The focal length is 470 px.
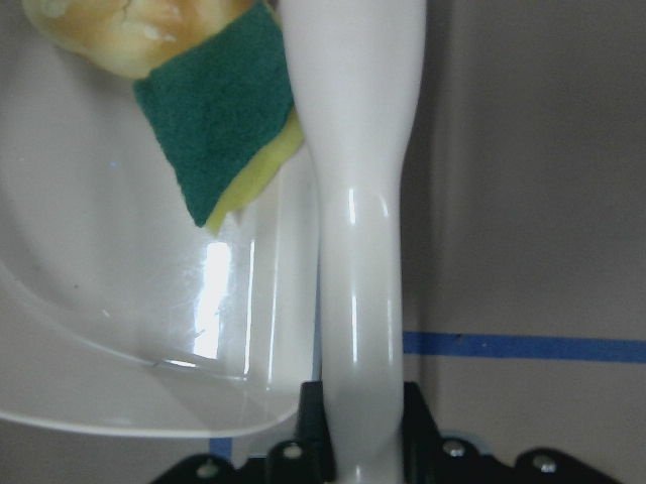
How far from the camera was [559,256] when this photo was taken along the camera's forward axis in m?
0.197

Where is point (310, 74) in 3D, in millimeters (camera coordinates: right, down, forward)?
(-5, -45, 126)

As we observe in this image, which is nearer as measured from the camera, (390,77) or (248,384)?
(390,77)

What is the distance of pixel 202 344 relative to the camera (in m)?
0.201

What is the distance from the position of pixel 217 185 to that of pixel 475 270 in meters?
0.113

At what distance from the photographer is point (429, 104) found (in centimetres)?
19.2

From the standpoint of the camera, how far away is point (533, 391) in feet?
0.662

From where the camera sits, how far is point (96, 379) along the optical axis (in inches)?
7.40

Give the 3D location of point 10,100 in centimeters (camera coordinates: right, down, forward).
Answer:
(-13.4, -5.8, 19.5)

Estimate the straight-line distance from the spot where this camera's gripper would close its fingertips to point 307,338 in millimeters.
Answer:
47

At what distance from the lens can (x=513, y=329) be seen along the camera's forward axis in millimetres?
200

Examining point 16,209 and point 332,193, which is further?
point 16,209

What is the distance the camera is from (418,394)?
14.6 cm

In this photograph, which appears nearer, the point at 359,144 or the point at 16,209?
the point at 359,144

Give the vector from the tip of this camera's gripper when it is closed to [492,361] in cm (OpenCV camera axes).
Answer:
(5.9, -0.7, 4.2)

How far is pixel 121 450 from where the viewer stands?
0.207 m

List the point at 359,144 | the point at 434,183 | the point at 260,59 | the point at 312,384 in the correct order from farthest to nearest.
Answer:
the point at 434,183 > the point at 260,59 > the point at 312,384 > the point at 359,144

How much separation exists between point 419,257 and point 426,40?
0.089 metres

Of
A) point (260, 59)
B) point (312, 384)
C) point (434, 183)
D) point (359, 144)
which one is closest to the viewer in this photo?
point (359, 144)

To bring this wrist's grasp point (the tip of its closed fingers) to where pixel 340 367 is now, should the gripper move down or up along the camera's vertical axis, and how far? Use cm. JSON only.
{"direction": "up", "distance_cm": 2.5}

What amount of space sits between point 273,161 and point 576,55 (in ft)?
0.430

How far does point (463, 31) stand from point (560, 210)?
8.4 centimetres

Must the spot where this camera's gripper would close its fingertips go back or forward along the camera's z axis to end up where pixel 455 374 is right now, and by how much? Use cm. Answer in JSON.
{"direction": "forward", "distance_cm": 4.2}

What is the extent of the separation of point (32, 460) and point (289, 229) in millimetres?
156

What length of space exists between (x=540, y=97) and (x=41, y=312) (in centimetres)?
22.9

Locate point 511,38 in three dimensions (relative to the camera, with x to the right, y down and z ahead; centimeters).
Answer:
(7.4, -8.1, 18.9)

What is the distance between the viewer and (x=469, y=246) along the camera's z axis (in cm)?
19.7
